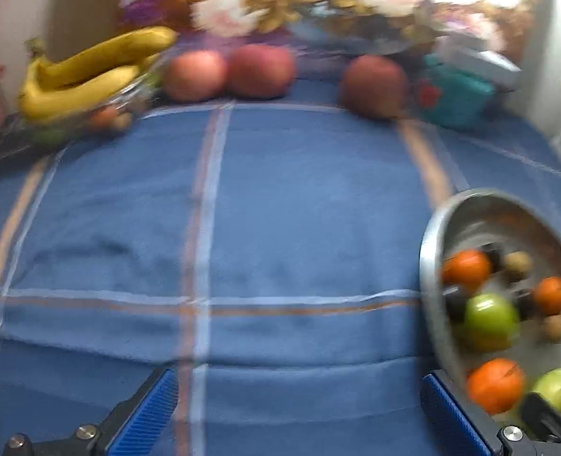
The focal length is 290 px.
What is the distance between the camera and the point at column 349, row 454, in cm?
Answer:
around 12.8 cm
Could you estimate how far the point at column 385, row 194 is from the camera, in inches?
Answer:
around 9.4 in
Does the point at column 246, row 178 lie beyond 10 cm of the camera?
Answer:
yes
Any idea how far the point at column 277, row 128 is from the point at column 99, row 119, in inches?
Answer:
around 7.8 in
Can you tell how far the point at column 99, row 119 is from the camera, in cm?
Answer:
around 26.4 cm
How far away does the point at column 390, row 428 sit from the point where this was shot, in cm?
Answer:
around 13.6 cm
